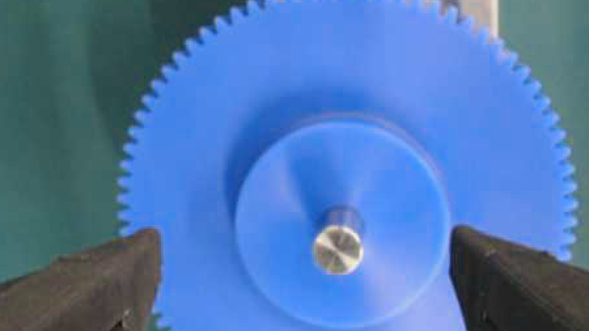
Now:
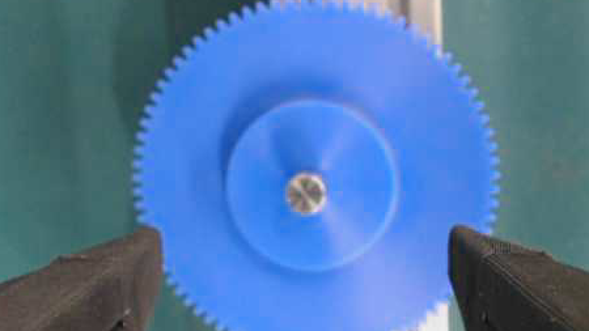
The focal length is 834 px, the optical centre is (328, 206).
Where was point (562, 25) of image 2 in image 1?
out of view
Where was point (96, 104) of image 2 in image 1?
[73, 106]
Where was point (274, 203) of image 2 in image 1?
[295, 250]
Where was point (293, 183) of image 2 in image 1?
[321, 238]
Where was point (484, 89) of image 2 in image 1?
[546, 77]
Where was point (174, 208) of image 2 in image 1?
[171, 251]
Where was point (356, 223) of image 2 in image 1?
[399, 270]
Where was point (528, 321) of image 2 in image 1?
on the gripper
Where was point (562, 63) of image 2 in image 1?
out of view
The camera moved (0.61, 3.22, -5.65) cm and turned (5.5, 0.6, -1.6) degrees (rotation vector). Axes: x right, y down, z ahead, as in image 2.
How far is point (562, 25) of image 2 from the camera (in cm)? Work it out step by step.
Same point in image 1: out of view, so can't triangulate
Estimated depth ≈ 31.9 cm
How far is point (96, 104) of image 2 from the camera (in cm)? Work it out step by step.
Same point in image 1: (73, 106)
Lens distortion: small
With the camera's turn undone = (73, 106) rotated by (-5.5, -0.6, 1.6) degrees = (67, 179)
Parallax in y = 179 - 104 = 75 px
Pixels from centre = 179 - 206 = -27 px
Depth = (focal length × move down - pixels from centre × move ahead) / parallax = (834 × 3.22 - (-27) × (-5.65)) / 75 = (2685.48 - 152.55) / 75 = 2532.93 / 75 = 33.8 cm
